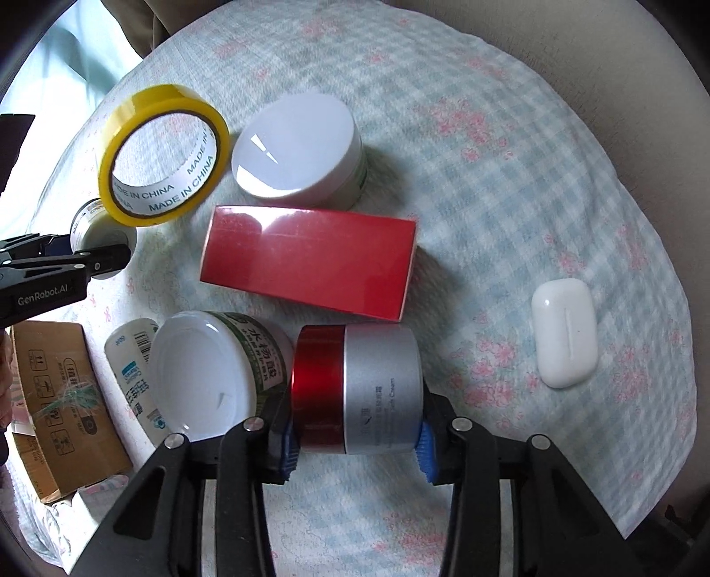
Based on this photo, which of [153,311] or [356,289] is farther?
[153,311]

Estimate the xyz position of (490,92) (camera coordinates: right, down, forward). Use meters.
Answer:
(0.098, -0.149, 0.137)

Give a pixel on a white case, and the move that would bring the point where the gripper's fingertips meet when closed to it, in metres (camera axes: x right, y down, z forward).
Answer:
[565, 329], offset (0.112, -0.020, -0.015)

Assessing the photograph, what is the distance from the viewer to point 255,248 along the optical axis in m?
0.111

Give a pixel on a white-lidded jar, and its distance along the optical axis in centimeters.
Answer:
[297,151], 10.7 centimeters

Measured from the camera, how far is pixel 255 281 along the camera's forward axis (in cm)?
11.0

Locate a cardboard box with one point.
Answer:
[58, 400]

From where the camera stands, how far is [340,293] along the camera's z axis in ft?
0.339

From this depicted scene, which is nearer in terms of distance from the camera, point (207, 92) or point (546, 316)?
point (546, 316)

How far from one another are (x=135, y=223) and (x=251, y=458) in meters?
0.170

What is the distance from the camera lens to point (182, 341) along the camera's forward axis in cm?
10.3

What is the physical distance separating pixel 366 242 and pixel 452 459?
0.081 meters

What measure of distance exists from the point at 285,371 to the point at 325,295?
0.170ft

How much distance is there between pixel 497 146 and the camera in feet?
0.454

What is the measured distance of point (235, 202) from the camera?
0.156 meters

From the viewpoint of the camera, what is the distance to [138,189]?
139 mm

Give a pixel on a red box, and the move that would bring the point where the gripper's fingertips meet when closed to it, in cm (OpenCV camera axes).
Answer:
[311, 262], offset (-1.8, -5.1, -2.3)

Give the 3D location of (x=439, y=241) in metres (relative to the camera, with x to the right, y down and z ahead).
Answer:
(0.046, -0.031, 0.141)

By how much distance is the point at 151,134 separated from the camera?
181 mm

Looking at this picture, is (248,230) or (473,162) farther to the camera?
(473,162)

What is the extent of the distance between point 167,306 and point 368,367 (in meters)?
0.155
